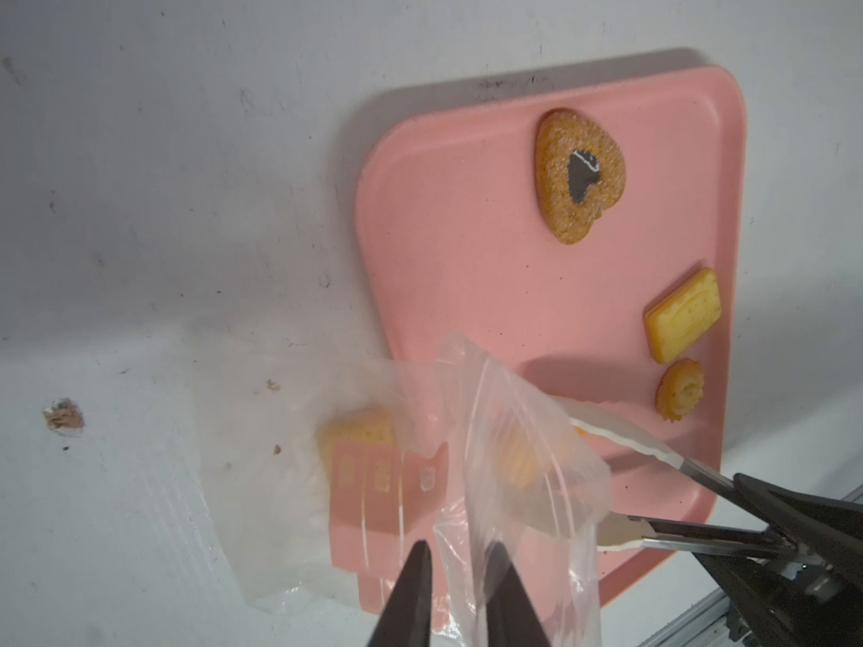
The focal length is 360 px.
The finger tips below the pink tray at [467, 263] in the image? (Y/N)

Y

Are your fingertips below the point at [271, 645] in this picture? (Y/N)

N

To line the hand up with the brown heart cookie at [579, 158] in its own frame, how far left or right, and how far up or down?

right 2.6 inches, then up 3.3 inches

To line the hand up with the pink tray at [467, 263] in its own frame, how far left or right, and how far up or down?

right 0.5 inches, then up 1.7 inches

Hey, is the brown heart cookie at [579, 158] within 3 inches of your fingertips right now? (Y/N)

N

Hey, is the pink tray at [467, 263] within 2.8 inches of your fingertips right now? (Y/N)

N

